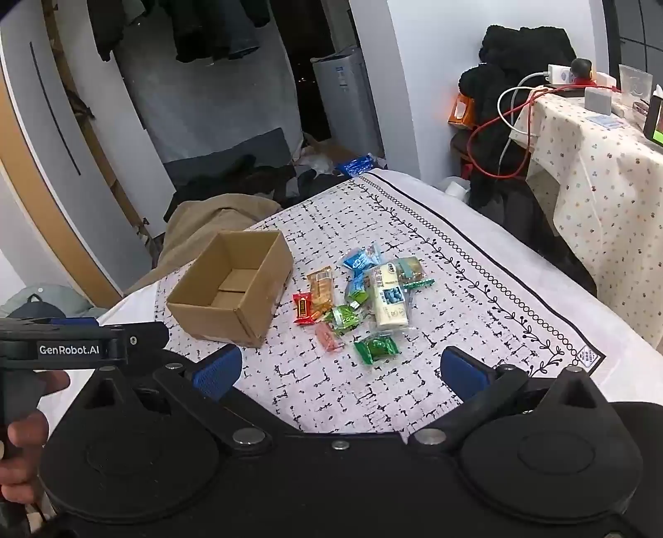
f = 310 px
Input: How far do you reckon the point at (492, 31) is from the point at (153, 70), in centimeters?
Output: 186.2 cm
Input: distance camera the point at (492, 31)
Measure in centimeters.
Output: 77.8 cm
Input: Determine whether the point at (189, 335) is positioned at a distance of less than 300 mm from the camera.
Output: No
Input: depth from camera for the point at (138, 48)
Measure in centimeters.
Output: 119.7 cm
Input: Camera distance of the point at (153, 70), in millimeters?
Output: 1351 mm
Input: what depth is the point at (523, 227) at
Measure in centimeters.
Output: 90.8 cm
